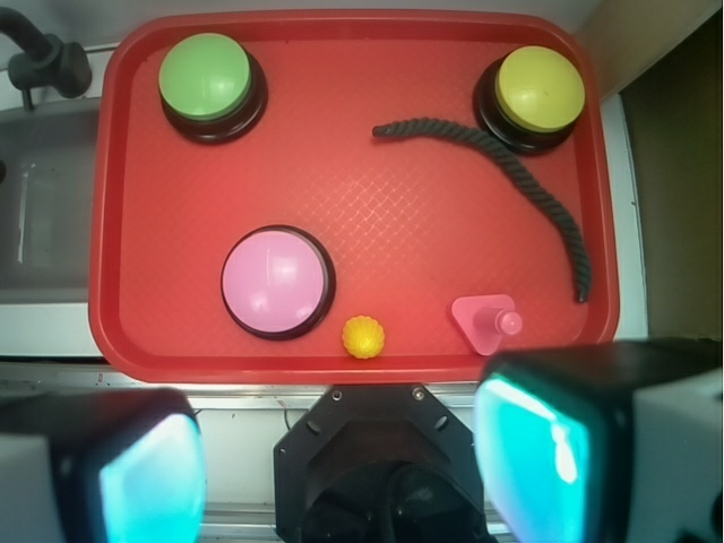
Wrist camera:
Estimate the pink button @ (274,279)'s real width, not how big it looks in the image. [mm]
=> Around 79 mm across.
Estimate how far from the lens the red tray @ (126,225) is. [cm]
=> 29.1 cm from the camera.
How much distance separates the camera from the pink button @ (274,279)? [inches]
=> Looks like 10.0 in.
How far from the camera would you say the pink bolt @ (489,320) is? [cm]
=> Approximately 27.1 cm.
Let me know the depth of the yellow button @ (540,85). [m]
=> Close to 0.268 m.
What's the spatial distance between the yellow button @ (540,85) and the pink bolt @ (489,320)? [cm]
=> They're about 18.0 cm apart.
